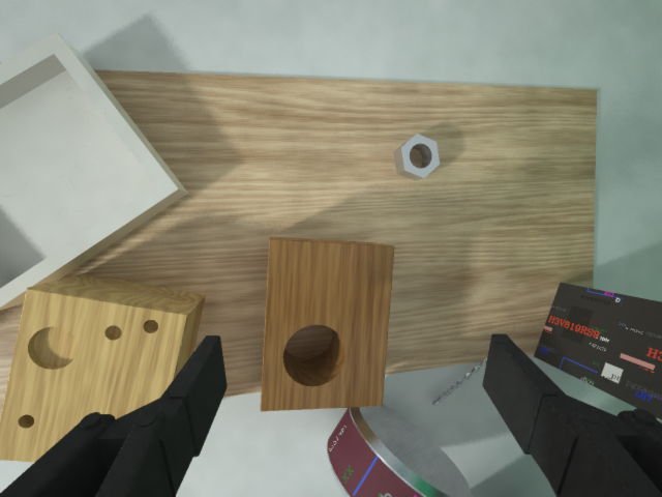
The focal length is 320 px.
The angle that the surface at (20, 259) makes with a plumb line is 90 deg.
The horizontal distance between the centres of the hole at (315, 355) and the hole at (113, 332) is 10.2 cm.
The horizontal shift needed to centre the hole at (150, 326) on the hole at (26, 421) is 7.0 cm.
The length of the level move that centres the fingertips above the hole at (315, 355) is 2.1 cm.
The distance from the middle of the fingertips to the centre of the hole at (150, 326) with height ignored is 9.2 cm.
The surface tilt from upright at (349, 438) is 9 deg.
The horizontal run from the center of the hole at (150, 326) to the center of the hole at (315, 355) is 8.6 cm.
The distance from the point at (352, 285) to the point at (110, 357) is 12.7 cm.
